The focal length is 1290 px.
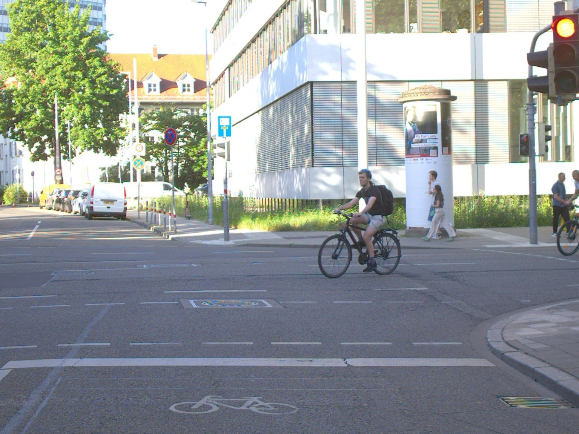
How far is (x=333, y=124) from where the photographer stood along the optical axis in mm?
47087

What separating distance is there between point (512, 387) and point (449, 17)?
38.4 meters

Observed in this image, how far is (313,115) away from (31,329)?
35.6 metres

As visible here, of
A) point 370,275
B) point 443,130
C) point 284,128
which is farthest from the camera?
point 284,128

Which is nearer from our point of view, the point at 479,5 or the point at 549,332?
the point at 549,332

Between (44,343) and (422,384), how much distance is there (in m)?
4.37

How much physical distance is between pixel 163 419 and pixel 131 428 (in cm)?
34

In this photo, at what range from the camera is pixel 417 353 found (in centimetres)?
1228

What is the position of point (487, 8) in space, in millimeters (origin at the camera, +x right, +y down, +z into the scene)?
(7303, -7643, 47820)

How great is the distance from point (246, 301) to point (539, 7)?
33635 mm

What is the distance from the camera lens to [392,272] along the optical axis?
73.3 feet

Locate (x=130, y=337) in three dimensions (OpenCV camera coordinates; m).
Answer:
(-1.63, 1.22, 13.22)

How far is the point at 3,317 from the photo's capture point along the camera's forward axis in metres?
15.5

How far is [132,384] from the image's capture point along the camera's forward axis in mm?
10296

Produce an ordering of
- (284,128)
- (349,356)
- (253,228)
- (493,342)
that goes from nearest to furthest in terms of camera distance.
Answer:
(349,356)
(493,342)
(253,228)
(284,128)

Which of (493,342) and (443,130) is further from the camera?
(443,130)

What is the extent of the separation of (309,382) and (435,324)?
4.44m

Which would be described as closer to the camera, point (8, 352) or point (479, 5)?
point (8, 352)

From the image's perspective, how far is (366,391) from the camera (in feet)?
33.0

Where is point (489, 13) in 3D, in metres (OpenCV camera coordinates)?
(7.65, -7.76, 49.57)

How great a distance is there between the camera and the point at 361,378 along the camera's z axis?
35.3ft

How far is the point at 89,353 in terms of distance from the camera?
1209 cm

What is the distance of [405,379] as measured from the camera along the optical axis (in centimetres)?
1069
